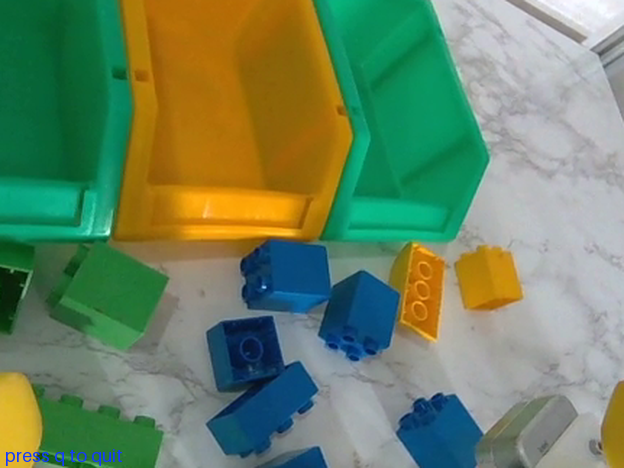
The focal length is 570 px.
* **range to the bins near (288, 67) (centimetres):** 34.6
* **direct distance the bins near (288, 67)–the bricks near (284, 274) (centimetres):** 12.9
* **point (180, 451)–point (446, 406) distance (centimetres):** 15.7
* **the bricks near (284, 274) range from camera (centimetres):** 31.0
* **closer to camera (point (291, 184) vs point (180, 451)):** point (180, 451)
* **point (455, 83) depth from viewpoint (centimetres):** 39.9
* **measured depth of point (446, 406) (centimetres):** 33.6
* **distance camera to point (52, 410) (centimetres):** 22.2
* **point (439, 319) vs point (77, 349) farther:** point (439, 319)
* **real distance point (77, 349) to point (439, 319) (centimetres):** 24.9
